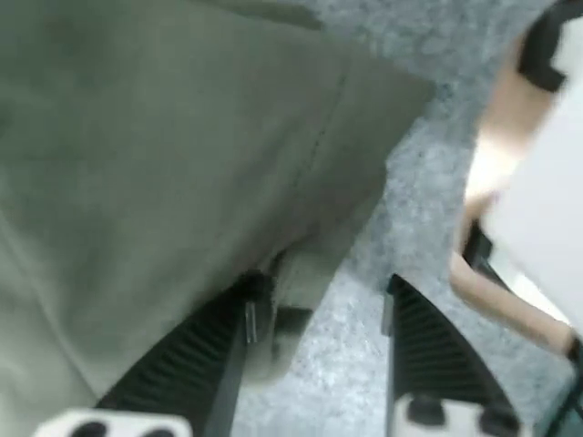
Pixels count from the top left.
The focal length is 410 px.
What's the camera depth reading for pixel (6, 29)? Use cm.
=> 8.4cm.
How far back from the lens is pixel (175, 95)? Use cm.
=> 9.3cm.
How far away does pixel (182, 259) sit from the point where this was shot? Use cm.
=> 11.1cm.
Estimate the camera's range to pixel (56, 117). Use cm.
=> 9.3cm.
